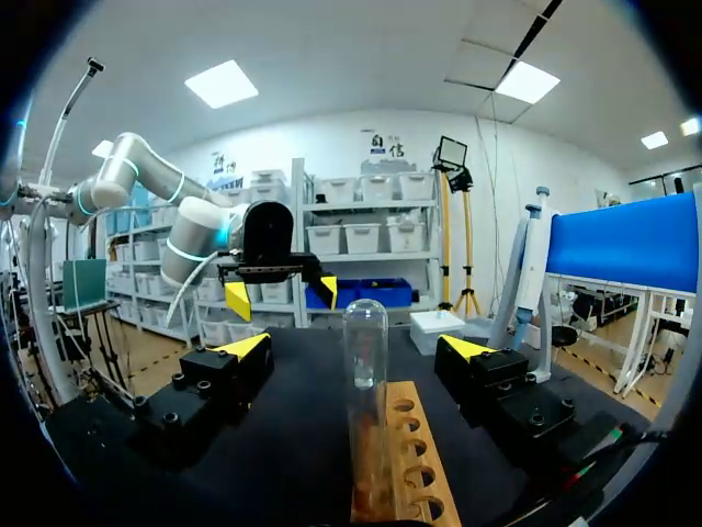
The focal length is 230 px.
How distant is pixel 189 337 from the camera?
6.454 feet

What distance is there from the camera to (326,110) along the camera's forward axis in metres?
2.282

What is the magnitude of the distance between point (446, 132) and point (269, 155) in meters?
2.094

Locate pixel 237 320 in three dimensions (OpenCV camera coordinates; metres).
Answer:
(-1.183, 0.632, 2.045)

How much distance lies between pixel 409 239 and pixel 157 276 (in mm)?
2836

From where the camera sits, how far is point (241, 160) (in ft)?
7.980

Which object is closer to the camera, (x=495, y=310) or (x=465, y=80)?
(x=465, y=80)

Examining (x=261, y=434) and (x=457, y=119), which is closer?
(x=261, y=434)

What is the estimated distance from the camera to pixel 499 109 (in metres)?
1.944

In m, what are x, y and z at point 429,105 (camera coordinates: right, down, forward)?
(0.848, -1.734, 2.158)

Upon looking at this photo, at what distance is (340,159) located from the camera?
2.353m

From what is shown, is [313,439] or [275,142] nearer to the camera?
[313,439]

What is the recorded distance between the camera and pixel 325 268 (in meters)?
2.375

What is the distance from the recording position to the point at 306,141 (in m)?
2.369

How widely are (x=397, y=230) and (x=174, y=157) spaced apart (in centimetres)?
344.7

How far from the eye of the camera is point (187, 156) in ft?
8.169

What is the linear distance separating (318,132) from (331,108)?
1.086ft
